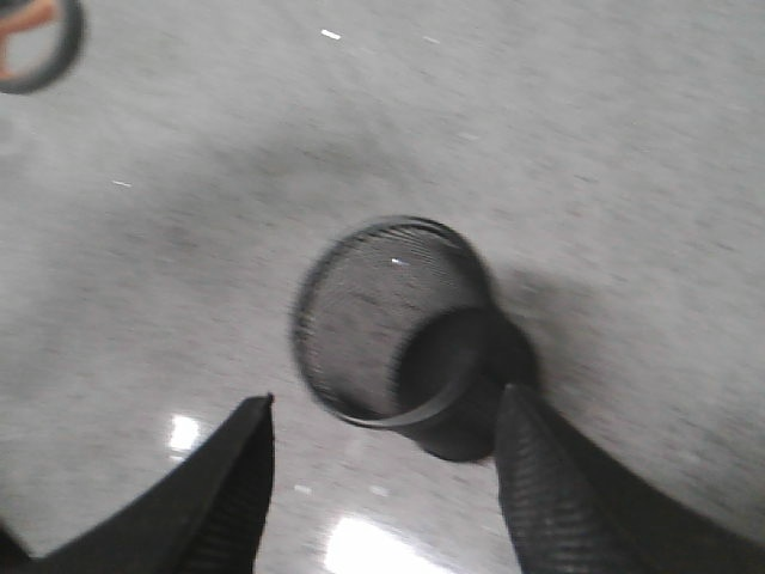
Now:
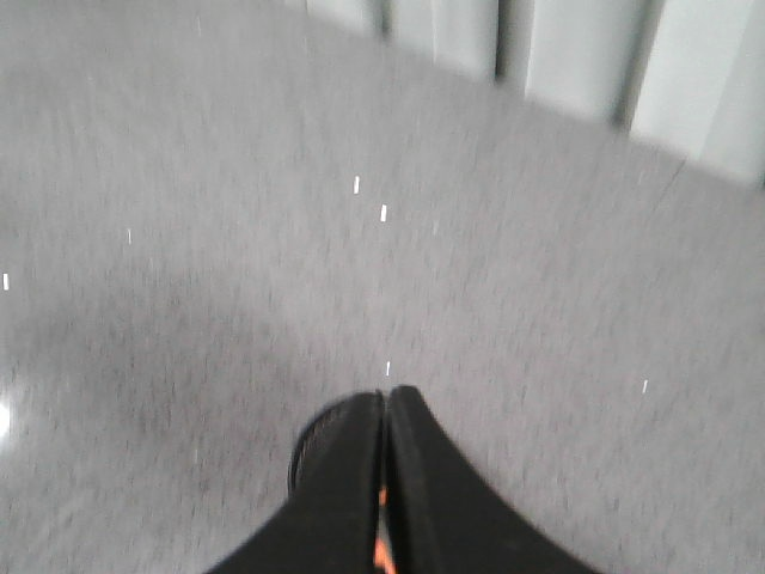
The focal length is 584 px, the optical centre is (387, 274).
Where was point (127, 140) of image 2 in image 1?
[109, 92]
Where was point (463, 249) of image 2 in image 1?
[479, 52]
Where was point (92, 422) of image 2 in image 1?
[125, 374]
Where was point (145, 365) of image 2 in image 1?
[163, 302]
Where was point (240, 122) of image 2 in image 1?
[209, 26]
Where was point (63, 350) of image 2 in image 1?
[87, 313]
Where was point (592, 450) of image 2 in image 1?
[707, 224]
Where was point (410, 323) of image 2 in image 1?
[432, 159]
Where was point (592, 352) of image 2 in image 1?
[679, 104]
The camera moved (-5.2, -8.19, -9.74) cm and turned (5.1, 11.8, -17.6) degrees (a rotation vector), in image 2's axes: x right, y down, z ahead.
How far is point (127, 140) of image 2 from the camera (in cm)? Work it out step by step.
In image 1: (109, 92)
Lens distortion: small
Without the rotation = (109, 92) rotated by (-5.1, -11.8, 17.6) degrees = (28, 29)
Shift in y = 29 - 140 = -111 px
Pixels from centre = 29 - 274 = -245 px
Depth = (focal length * move down - pixels from centre * move ahead) / shift = (584 * (-8.19) - (-245) * (-9.74)) / (-111) = (-4782.96 - 2386.3) / (-111) = -7169.26 / (-111) = 64.6 cm
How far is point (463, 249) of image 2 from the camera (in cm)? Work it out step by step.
In image 1: (479, 52)
Lens distortion: small
Without the rotation = (479, 52) rotated by (-5.1, -11.8, 17.6) degrees = (411, 131)
Shift in y = 131 - 249 = -118 px
Pixels from centre = 131 - 274 = -143 px
Depth = (focal length * move down - pixels from centre * move ahead) / shift = (584 * (-8.19) - (-143) * (-9.74)) / (-118) = (-4782.96 - 1392.82) / (-118) = -6175.78 / (-118) = 52.3 cm
